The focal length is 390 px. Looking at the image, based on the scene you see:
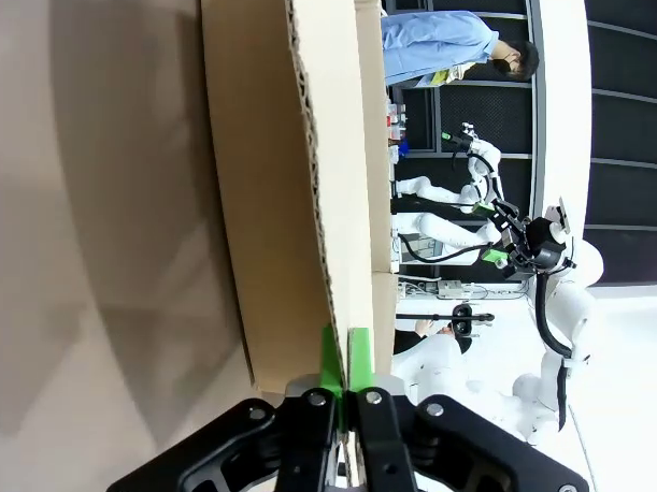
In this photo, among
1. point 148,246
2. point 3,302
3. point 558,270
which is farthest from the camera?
point 558,270

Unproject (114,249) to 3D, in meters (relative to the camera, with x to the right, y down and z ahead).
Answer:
(-0.093, 0.002, 0.152)

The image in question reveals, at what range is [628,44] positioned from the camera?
326.0 cm

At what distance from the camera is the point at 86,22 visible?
11.9 cm

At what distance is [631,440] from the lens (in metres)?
2.502

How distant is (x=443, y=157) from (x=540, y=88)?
1.491 m

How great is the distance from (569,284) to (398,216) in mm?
1453

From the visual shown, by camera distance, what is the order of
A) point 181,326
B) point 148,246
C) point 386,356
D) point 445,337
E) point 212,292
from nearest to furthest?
point 148,246, point 181,326, point 212,292, point 386,356, point 445,337

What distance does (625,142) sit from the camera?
3.735m

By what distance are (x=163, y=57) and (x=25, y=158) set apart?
102mm

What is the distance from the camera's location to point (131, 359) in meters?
0.161

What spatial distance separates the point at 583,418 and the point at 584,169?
113.82 inches

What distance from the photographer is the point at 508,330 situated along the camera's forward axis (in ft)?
14.795

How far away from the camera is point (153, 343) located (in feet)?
0.585

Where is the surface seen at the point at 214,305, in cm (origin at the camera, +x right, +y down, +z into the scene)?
(-7.3, 3.8, 24.0)

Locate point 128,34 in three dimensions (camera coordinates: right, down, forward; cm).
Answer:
(-9.3, -9.9, 14.7)

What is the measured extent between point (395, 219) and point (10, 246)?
81.07 inches

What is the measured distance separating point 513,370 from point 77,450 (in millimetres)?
4565

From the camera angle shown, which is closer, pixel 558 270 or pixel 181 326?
pixel 181 326

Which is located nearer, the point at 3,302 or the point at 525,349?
the point at 3,302

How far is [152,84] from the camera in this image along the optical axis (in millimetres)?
171

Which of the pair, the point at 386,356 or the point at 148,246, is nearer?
the point at 148,246

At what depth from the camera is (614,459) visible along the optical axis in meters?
2.411
